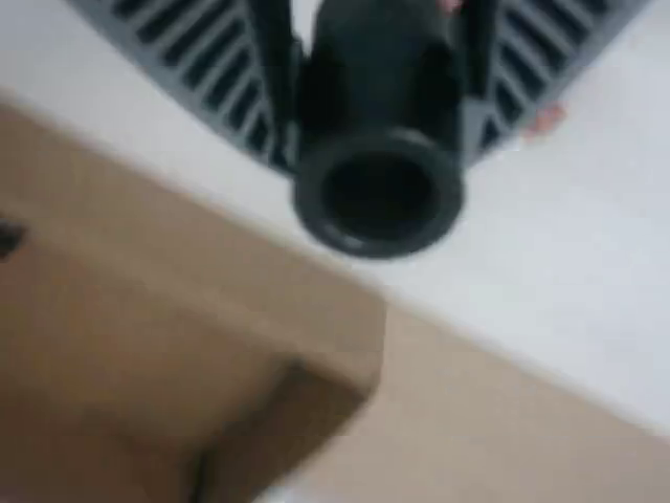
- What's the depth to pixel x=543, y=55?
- 7.2 cm
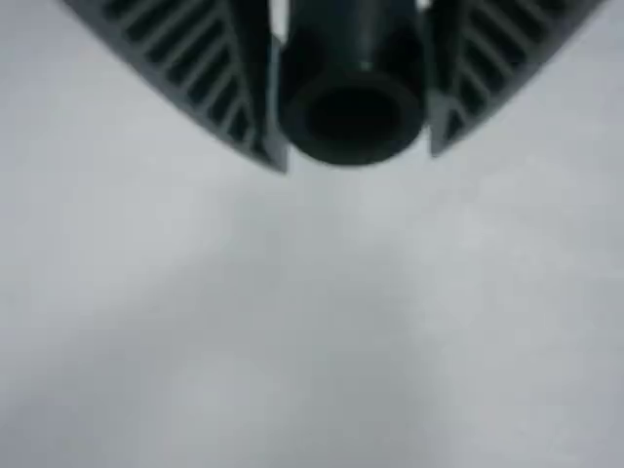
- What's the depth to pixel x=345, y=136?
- 9.3 cm
